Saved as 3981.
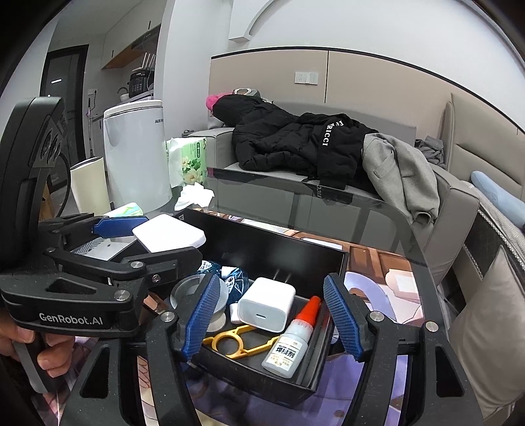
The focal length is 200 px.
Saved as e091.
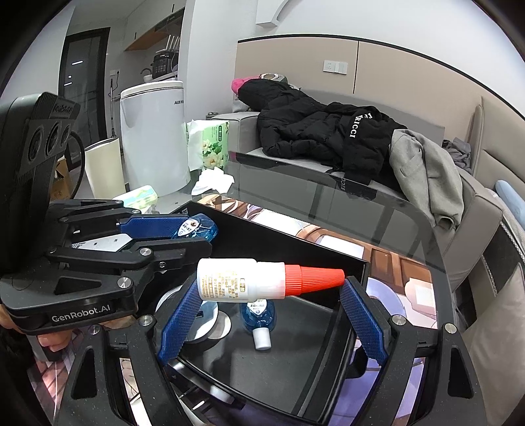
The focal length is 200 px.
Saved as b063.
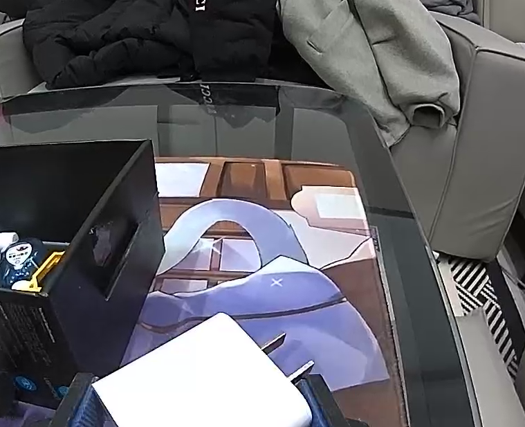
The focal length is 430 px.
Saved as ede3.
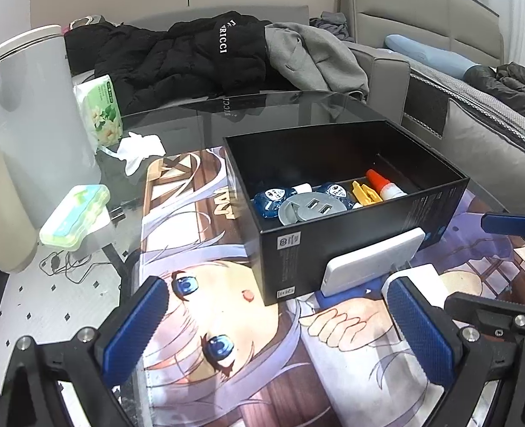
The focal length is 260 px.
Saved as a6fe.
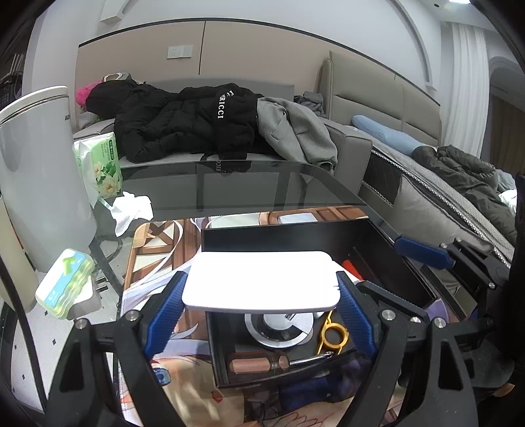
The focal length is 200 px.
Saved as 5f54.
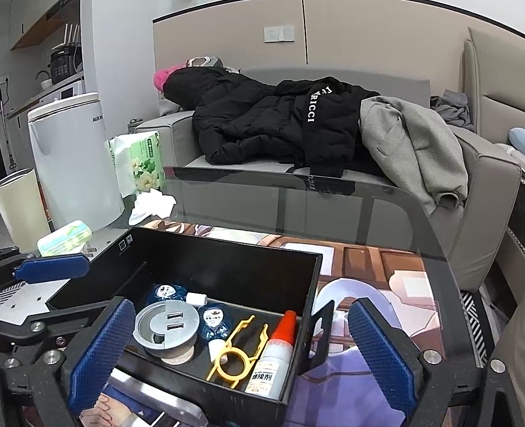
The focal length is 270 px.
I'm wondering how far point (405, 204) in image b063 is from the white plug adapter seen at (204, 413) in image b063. 10.5 in
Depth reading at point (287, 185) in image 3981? 20.3 in
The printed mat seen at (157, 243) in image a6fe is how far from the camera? 9.2 in
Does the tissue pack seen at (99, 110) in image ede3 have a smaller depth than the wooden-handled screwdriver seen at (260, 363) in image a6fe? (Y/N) N
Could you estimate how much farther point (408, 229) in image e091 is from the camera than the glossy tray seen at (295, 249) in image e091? 6.3 in
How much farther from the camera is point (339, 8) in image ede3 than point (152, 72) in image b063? 11.5 in
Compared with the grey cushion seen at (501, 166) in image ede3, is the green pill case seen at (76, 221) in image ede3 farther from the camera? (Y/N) N
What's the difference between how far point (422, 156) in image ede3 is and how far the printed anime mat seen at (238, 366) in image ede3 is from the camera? 2.5 in
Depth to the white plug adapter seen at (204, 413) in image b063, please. 3.6 in
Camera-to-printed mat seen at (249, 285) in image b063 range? 9.1 in
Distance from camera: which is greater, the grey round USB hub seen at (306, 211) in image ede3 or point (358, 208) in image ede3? the grey round USB hub seen at (306, 211) in image ede3
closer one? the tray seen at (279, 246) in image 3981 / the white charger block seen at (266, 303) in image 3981 the white charger block
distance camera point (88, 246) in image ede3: 8.2 in
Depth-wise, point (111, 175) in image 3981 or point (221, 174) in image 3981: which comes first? point (111, 175) in image 3981
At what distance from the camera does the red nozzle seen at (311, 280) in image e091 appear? 4.2 in
